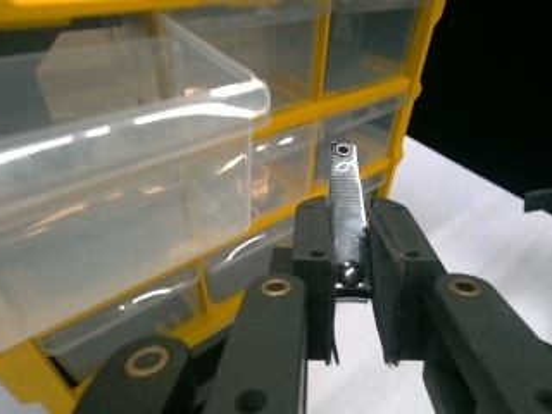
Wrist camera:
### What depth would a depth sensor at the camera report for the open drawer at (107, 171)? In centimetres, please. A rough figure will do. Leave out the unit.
12

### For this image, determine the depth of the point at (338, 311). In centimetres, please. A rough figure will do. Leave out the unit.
41

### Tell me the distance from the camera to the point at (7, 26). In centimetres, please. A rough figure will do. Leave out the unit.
16

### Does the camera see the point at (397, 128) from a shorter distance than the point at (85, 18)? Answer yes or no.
No.

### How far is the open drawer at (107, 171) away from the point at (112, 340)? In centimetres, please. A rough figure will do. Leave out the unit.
25

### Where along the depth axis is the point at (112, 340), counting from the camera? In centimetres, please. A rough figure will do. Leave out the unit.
32

